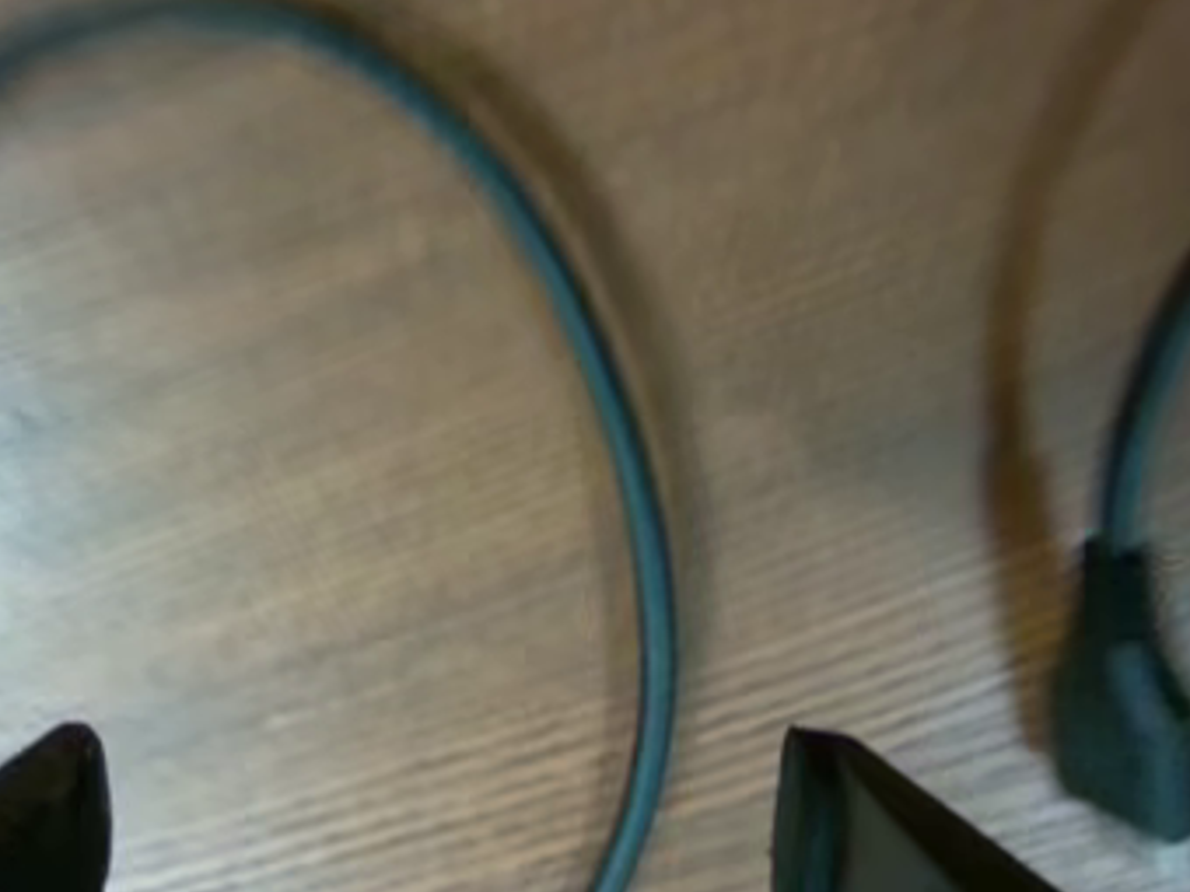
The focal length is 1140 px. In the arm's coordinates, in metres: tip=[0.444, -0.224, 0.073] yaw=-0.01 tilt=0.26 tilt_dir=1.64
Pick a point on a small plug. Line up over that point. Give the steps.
Small plug: at (1125, 718)
Where the gripper would land: (470, 516)
Offset right in the picture ≈ 0.096 m
Offset up in the picture ≈ -0.026 m
Picture right, in the arm's axes = (cos(yaw), sin(yaw)) = (cos(-0.01), sin(-0.01)) = (1.000, -0.010)
Picture up, in the arm's axes = (-sin(yaw), cos(yaw)) = (0.010, 1.000)
Move = offset right · picture right + offset up · picture up = 0.096 · (1.000, -0.010) + (-0.026) · (0.010, 1.000) = (0.096, -0.027) m
Goal = tip + move = (0.444, -0.224) + (0.096, -0.027) = (0.540, -0.251) m
Length of the move = √(0.096² + (-0.027)²) = 0.100 m
Lined up before the move (within 0.02 m)? 0.100 ≥ 0.02, so no
